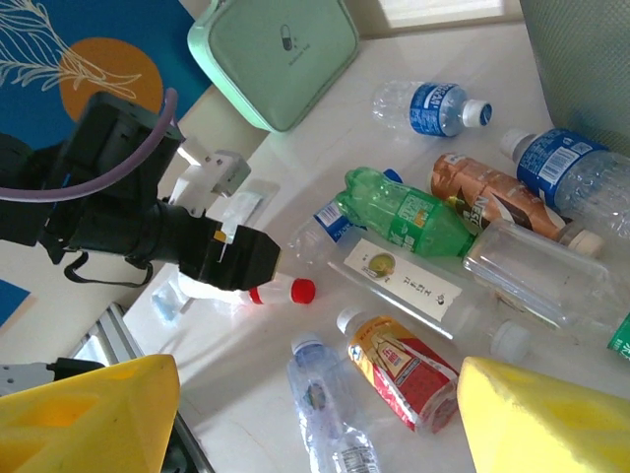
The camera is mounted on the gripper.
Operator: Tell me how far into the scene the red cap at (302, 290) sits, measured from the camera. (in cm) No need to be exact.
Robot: about 46 centimeters
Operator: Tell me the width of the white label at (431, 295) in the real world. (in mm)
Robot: about 32 millimeters
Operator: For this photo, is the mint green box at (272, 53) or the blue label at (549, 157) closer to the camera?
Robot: the blue label
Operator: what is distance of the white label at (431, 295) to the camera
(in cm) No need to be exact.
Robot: about 33 centimeters
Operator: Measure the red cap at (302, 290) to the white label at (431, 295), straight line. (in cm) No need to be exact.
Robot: about 17 centimeters
